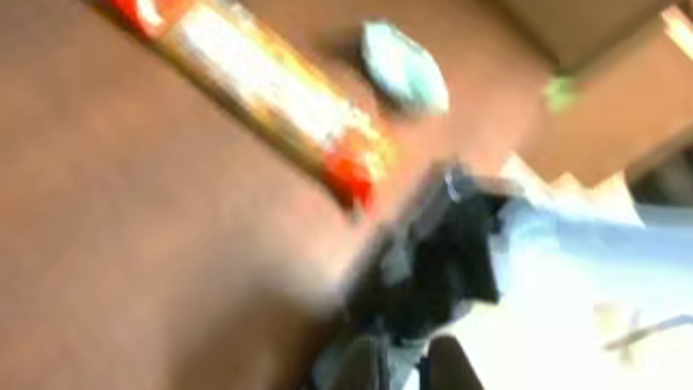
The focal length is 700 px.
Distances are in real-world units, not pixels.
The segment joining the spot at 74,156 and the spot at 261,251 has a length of 15.4cm.
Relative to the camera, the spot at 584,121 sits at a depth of 194.2cm.
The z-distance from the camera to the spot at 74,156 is 52.7cm.
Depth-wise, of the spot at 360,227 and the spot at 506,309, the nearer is the spot at 506,309.
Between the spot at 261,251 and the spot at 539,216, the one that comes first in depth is the spot at 539,216.
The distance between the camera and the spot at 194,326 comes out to 51.6cm.
